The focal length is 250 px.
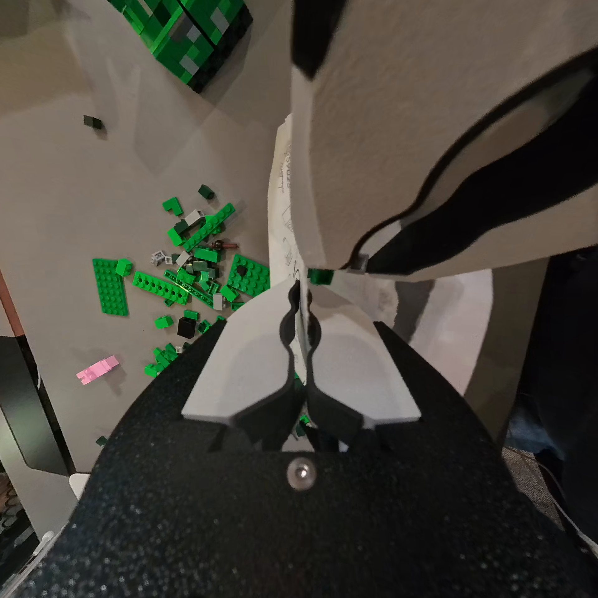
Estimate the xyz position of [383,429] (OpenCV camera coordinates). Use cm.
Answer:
(2.1, 3.2, 6.2)

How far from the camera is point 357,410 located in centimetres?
6.5

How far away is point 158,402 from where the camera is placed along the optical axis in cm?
6.7

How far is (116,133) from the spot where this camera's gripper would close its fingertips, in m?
0.241

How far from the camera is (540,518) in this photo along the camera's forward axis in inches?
7.98

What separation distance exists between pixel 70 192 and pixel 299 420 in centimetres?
34.6

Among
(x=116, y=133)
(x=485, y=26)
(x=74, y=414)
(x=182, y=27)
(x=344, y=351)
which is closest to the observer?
(x=485, y=26)

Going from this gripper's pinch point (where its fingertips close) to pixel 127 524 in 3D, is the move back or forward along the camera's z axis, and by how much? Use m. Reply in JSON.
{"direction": "back", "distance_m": 0.101}

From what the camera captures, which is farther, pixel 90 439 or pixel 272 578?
pixel 90 439

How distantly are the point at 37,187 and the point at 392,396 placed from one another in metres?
0.395

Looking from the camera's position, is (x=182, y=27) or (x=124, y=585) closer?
(x=124, y=585)

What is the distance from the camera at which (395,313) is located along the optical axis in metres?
0.215

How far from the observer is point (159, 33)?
0.523ft

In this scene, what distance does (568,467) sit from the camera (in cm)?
19.7

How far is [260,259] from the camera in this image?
0.240 m

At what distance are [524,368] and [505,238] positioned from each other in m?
0.257

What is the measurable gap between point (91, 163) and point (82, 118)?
3.8 centimetres

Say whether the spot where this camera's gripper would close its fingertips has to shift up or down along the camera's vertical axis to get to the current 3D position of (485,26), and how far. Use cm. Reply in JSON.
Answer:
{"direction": "up", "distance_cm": 1.8}

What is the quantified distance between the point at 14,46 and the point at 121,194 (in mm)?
153

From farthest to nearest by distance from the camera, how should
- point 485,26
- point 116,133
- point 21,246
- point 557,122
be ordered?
point 21,246 > point 116,133 > point 557,122 > point 485,26

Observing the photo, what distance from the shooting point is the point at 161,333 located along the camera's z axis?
29.2 centimetres

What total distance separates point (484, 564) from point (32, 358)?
0.527 metres

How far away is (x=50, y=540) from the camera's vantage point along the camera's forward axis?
13.94 inches

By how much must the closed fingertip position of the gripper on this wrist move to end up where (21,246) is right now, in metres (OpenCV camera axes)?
(-0.331, -0.053, 0.155)

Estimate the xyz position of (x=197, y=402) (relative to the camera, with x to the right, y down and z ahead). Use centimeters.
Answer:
(-2.7, 2.7, 6.7)

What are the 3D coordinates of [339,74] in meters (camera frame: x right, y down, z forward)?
(0.005, -0.026, 0.030)

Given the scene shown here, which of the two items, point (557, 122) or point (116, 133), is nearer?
point (557, 122)
